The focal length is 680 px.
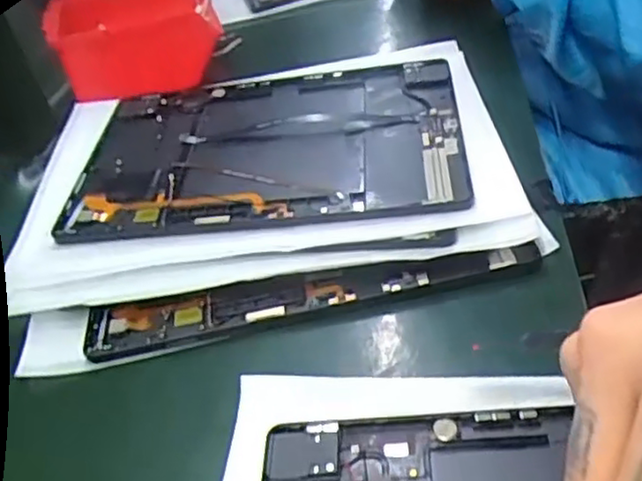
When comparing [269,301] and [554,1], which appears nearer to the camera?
[269,301]

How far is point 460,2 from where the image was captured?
2.067 ft

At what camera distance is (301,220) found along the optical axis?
0.362 m

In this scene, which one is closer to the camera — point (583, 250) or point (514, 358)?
point (514, 358)

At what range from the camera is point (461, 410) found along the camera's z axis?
0.280m

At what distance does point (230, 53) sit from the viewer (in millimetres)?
619

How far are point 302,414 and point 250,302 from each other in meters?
0.079

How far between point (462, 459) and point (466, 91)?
11.40 inches

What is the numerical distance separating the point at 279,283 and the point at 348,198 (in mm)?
61

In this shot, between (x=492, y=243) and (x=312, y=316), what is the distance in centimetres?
9.7

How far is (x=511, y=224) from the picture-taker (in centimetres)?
34.2

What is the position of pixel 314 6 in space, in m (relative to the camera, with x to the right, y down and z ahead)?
(-0.006, -0.229, 0.663)

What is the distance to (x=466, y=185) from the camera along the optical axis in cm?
36.1

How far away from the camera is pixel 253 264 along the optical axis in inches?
13.68

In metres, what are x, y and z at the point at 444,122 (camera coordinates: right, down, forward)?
(0.074, -0.071, 0.407)

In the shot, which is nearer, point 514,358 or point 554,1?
point 514,358

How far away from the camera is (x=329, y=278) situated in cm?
34.9

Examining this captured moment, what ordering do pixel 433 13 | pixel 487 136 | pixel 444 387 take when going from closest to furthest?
pixel 444 387 < pixel 487 136 < pixel 433 13

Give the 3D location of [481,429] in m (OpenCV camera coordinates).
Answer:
(0.065, 0.077, 0.275)

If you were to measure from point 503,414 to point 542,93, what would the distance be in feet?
1.683

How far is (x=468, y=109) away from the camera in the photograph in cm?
48.5

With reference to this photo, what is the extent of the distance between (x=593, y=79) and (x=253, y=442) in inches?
16.27

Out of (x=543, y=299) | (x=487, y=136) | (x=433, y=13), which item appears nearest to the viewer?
(x=543, y=299)
